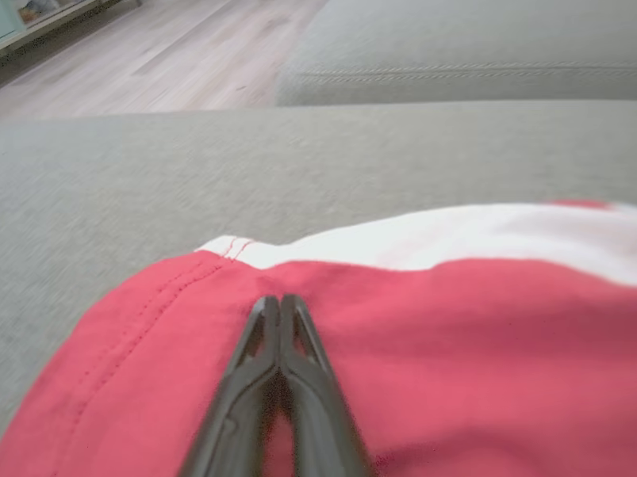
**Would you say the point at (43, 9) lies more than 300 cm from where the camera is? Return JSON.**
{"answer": false}

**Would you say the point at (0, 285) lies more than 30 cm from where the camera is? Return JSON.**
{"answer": false}

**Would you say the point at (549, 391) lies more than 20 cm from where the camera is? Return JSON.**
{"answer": false}

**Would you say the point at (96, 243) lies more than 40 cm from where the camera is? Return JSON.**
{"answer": false}

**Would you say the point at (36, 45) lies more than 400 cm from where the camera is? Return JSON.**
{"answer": false}

